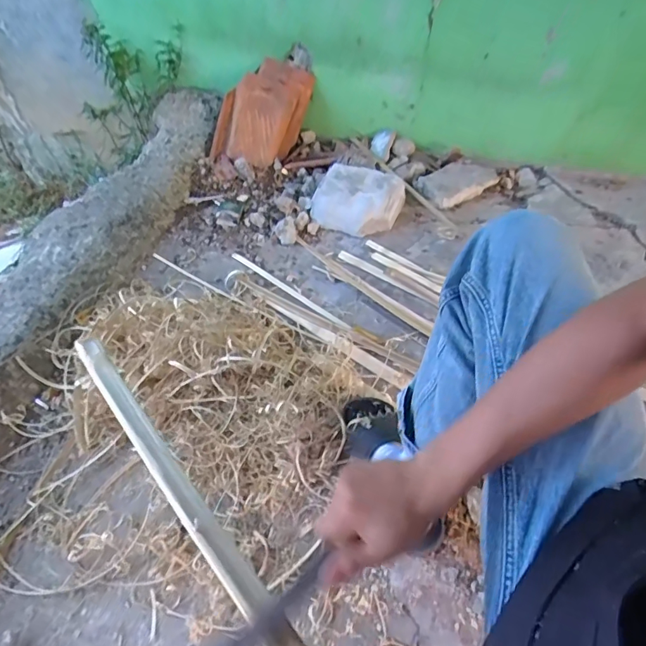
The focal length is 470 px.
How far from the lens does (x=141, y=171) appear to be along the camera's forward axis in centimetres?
145.0

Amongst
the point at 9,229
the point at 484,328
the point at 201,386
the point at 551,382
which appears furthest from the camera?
the point at 9,229

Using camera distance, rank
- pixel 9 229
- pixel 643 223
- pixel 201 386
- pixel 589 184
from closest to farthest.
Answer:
pixel 201 386
pixel 643 223
pixel 589 184
pixel 9 229

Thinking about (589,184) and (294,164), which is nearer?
(589,184)

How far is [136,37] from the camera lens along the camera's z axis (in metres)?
1.649

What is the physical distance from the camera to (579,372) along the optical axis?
0.378m

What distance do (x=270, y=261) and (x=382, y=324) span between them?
385 millimetres

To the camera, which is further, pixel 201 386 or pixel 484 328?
pixel 201 386

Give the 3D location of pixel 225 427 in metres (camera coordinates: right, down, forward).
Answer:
(-0.186, 0.201, 0.893)

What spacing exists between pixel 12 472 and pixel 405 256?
99.5 centimetres

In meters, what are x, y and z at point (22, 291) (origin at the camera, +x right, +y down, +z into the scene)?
(-0.693, -0.072, 1.075)

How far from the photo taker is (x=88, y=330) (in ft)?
3.248

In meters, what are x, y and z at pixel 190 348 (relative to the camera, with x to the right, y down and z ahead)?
(-0.260, 0.050, 0.917)

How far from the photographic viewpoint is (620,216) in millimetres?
1251

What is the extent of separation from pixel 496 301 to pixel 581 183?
113.0 centimetres

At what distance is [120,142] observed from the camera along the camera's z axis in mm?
1985

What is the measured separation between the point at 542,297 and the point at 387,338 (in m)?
0.596

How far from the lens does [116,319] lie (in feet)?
3.311

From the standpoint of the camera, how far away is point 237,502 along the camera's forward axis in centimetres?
79.8

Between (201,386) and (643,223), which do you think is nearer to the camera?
(201,386)

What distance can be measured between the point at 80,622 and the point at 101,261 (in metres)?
0.814

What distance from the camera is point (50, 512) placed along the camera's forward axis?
2.652 feet

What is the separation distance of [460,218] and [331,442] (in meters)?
0.786
